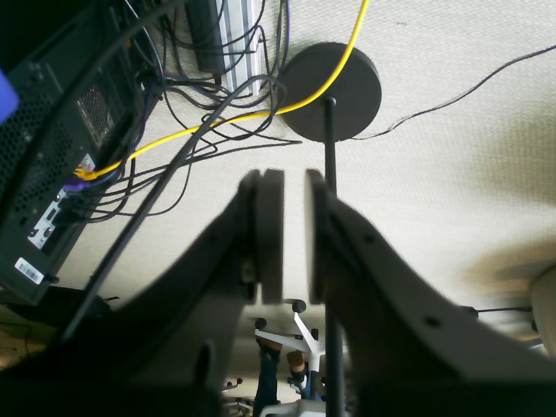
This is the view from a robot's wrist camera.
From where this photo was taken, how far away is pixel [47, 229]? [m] 0.444 metres
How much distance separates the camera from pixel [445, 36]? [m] 0.580 metres
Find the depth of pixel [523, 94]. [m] 0.648 metres
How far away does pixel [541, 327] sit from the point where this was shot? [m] 1.134 metres
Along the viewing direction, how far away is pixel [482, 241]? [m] 1.092 metres
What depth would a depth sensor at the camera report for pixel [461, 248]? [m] 1.133 metres
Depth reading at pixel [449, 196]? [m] 0.925 metres
